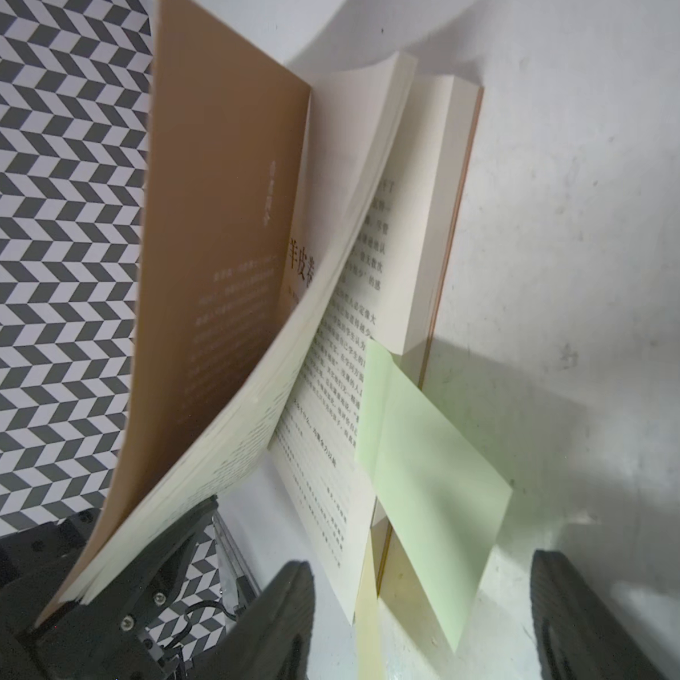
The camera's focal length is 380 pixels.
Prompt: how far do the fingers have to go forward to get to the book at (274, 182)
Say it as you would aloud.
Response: nine centimetres

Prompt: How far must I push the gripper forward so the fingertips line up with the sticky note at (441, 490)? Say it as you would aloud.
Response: two centimetres

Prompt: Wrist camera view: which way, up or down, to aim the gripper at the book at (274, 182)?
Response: up

